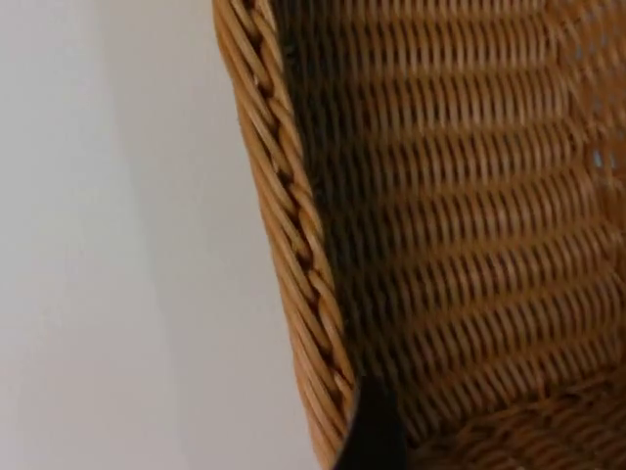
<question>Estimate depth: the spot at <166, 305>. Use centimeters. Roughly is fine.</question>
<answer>21 cm</answer>
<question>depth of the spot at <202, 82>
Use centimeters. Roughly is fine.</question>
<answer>22 cm</answer>
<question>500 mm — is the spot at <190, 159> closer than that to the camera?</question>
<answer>yes</answer>
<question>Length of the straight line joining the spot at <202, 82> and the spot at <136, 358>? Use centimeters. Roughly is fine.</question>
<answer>10 cm</answer>
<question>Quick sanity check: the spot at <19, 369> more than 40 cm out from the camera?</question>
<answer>no</answer>
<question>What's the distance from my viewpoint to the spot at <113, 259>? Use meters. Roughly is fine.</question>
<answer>0.21 m</answer>
